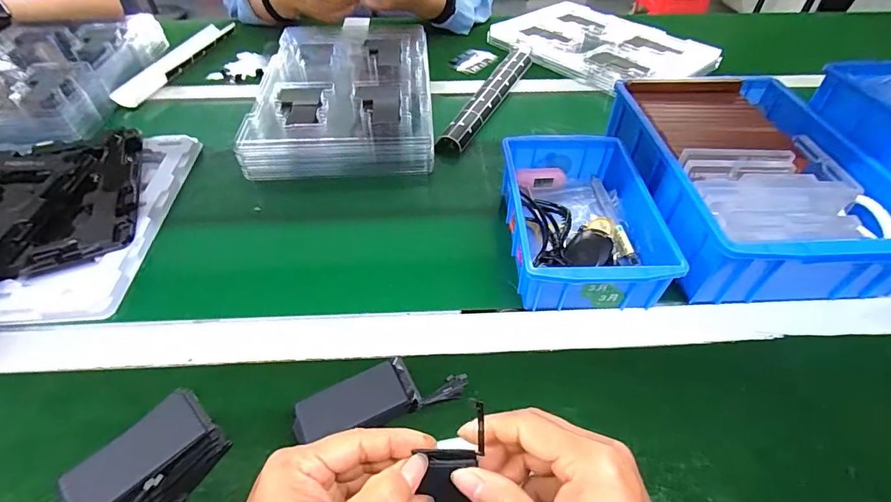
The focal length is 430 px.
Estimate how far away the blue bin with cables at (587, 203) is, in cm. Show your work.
Edge pixels: (511, 254), (684, 255)
Physical size ≈ 17.5 cm
Size in the image = √((684 - 511)² + (255 - 254)²) = 173 px
Distance = focal length · physical size / size in the image = 430 · 17.5 / 173 = 43.5 cm
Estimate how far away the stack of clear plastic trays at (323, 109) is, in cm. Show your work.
Edge pixels: (235, 135), (433, 135)
Physical size ≈ 29.0 cm
Size in the image = 433 - 235 = 198 px
Distance = focal length · physical size / size in the image = 430 · 29.0 / 198 = 63.0 cm
